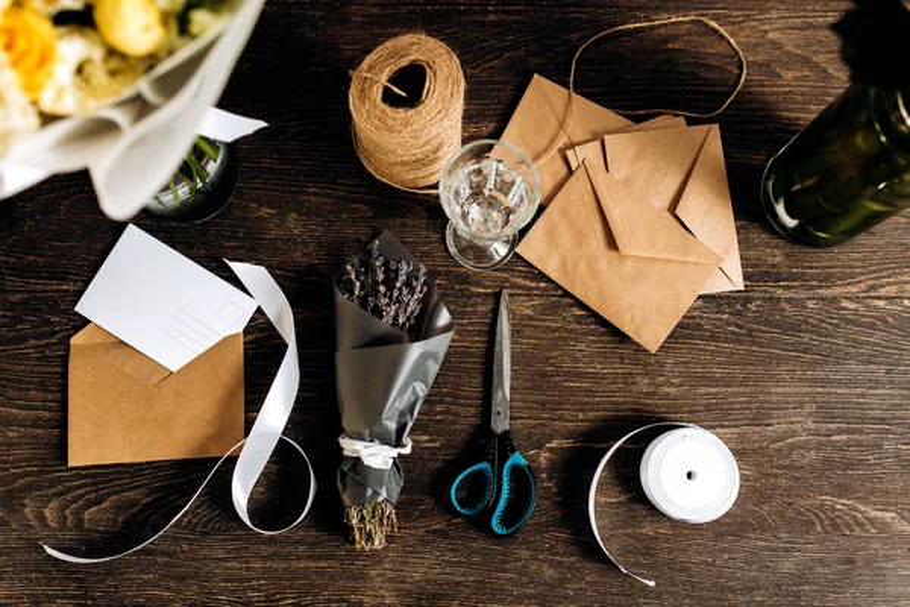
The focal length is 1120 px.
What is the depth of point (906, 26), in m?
0.738
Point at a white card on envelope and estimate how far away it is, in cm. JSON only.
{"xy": [163, 301], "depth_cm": 98.1}
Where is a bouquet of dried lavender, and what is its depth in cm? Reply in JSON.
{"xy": [382, 375], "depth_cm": 92.6}
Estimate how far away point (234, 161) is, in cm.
97.4
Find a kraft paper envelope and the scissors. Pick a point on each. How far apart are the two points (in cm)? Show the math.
Kraft paper envelope: pixel (619, 255), depth ≈ 97.1 cm
Scissors: pixel (498, 454), depth ≈ 95.8 cm
Difference in the image plane ≈ 20.0 cm
Depth difference = 97.1 - 95.8 = 1.3 cm
Straight-line distance = √(difference in the image plane² + depth difference²) = √(20.0² + 1.3²) = 20.0 cm
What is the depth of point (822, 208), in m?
0.920
